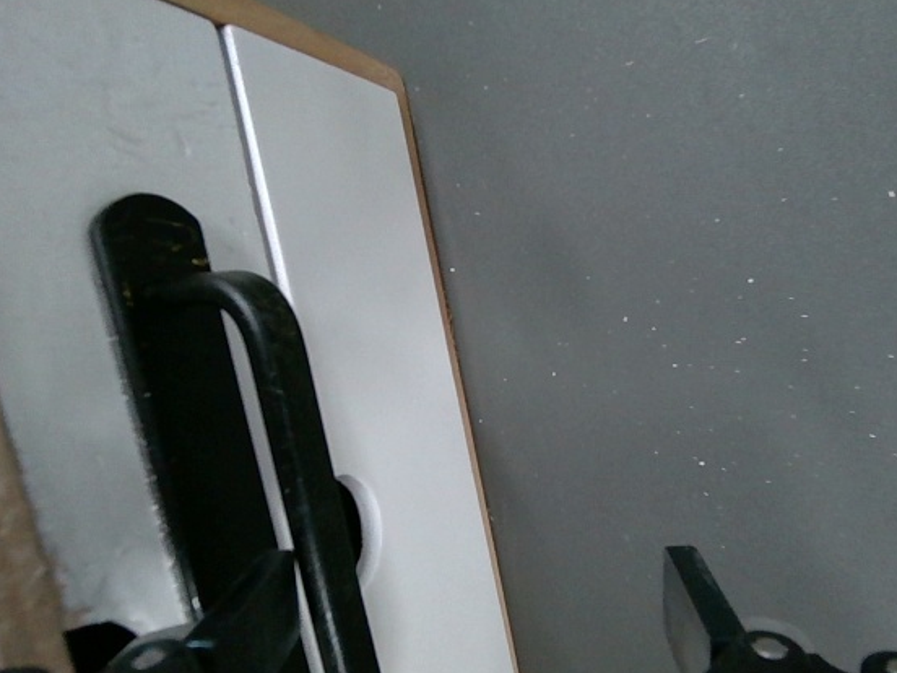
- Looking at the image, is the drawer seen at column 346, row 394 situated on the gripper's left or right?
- In this image, the drawer seen at column 346, row 394 sits on the gripper's left.
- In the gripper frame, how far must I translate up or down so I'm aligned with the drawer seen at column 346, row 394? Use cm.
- The gripper's vertical error to the drawer seen at column 346, row 394, expressed in its own frame, is 4.5 cm up.
